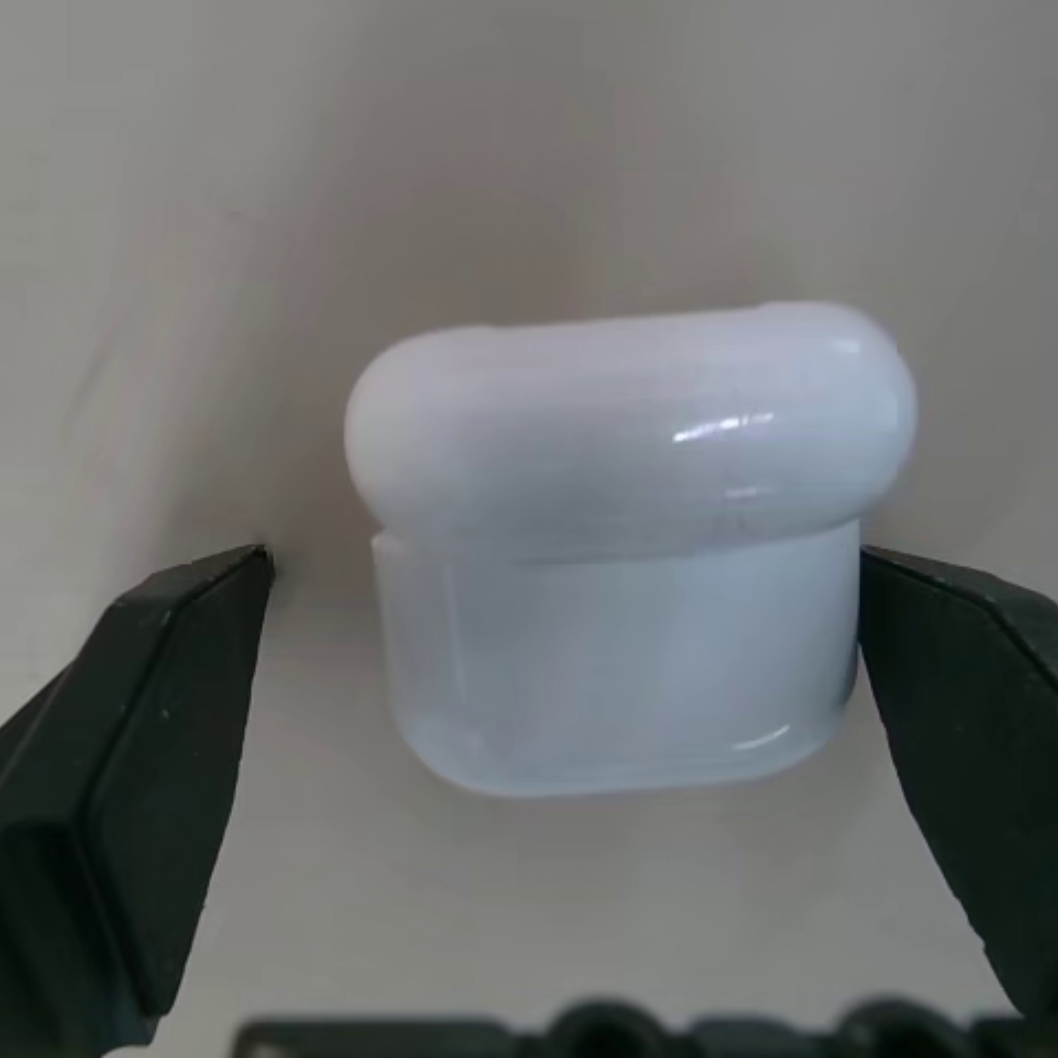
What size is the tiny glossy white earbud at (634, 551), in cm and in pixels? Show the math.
Real span: about 4.6 cm
Edge pixels: (378, 572), (857, 534)
Span in the image = sqrt((857 - 378)^2 + (572 - 534)^2) = 481 px
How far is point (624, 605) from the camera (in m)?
0.083
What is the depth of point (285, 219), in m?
0.093
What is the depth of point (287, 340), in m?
0.095
